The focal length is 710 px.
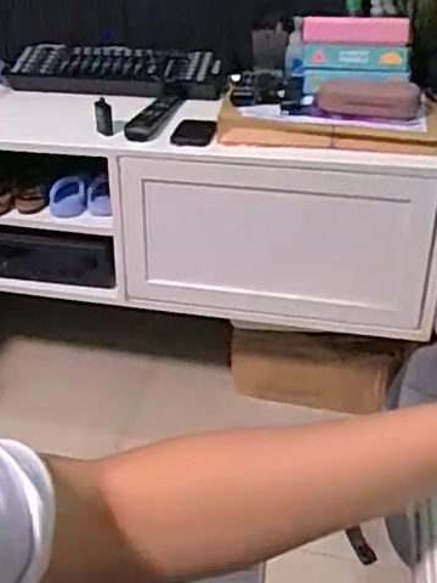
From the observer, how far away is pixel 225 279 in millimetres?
1348

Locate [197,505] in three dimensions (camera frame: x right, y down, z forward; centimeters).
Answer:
(-1.3, 12.2, 42.8)

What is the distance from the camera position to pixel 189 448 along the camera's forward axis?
0.433 meters

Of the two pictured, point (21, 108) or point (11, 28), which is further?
point (11, 28)

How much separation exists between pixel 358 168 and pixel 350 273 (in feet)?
0.648

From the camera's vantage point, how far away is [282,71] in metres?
1.424

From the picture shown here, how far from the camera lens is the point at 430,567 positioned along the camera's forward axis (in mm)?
482

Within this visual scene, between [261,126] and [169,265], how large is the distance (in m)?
0.317

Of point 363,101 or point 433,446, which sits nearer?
point 433,446

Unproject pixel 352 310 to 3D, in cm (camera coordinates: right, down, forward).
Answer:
(24.2, 3.1, 133.4)

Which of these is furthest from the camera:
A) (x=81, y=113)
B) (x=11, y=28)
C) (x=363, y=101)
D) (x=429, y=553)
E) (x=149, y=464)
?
(x=11, y=28)

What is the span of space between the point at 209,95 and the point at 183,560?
3.708ft

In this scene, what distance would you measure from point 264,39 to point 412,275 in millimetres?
561

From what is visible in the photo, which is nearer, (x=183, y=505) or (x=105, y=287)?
(x=183, y=505)

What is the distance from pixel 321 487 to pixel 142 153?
0.899m

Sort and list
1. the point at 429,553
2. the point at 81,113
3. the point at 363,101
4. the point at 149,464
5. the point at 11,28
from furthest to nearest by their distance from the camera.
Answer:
the point at 11,28 > the point at 81,113 > the point at 363,101 > the point at 429,553 > the point at 149,464

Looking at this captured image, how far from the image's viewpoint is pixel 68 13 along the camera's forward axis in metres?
1.562

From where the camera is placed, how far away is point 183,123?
130.6 cm

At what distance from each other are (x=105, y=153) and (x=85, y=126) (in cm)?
7.7

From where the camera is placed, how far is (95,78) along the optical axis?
4.626 ft

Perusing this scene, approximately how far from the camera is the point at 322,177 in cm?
120.5

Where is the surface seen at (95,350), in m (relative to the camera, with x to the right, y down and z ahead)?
(-0.304, 0.143, 1.767)

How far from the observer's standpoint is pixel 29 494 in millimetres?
353
